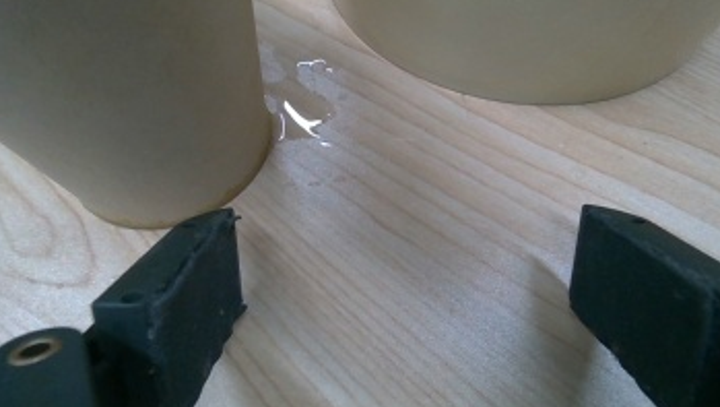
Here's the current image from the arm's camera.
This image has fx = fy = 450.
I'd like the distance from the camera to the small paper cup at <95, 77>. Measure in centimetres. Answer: 6.7 cm.
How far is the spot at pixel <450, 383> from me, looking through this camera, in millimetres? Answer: 94 mm.
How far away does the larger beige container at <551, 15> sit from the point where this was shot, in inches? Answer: 4.1 in.
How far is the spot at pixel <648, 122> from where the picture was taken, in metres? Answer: 0.126 m.
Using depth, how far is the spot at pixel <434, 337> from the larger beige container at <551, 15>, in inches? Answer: 3.1 in.
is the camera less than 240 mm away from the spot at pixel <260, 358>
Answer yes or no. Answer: Yes.
